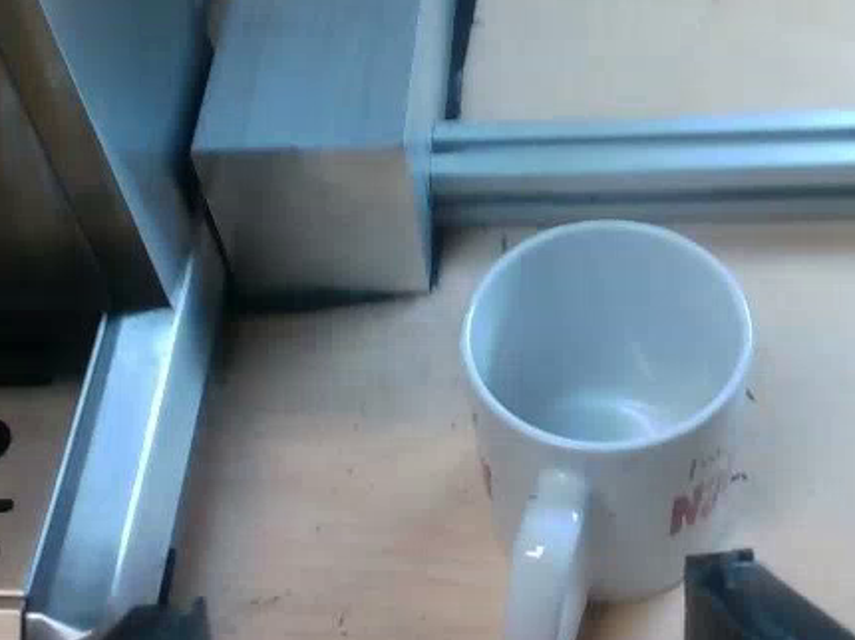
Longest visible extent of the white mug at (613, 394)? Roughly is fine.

12 centimeters

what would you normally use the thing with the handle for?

drinking hot drinks

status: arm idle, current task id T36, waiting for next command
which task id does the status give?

the task id is T36.

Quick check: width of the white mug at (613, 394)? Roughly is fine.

7 centimeters

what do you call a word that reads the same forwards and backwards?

a palindrome

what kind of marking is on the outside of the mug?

reddish printed lettering

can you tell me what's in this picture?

an empty white mug sits on a light wooden surface next to some metal rails and a boxy metal post, with dark gripper tips at the bottom edge.

